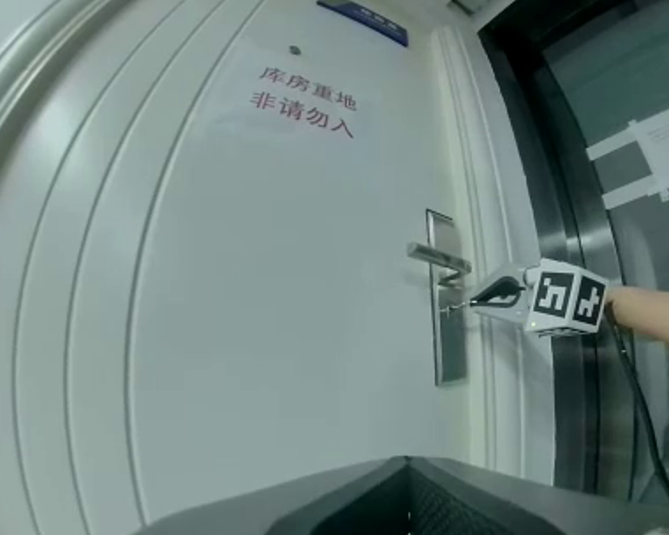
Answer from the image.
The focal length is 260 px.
Given the surface at (256, 289) and the surface at (458, 152), return the one farther from the camera. Of the surface at (256, 289) and the surface at (458, 152), the more distant from the viewpoint is the surface at (458, 152).
What's the depth to the surface at (326, 453) (centimetres)? The surface at (326, 453) has a depth from the camera of 30.3 cm.
If I'm looking through this camera, how far away is the surface at (180, 345) (centimetres)? The depth of the surface at (180, 345) is 29.8 cm.
How far does the camera sit from the surface at (553, 417) (centimetres)? The photo places the surface at (553, 417) at a depth of 42.6 cm.
Estimate depth: the surface at (481, 289). Use centimetres. Relative to the camera, the surface at (481, 289) sits at a depth of 37.6 cm.
Tell me the distance from the viewpoint to the surface at (560, 358). Use centimetres. Seen from the camera, the surface at (560, 358) lies at a depth of 46.6 cm.
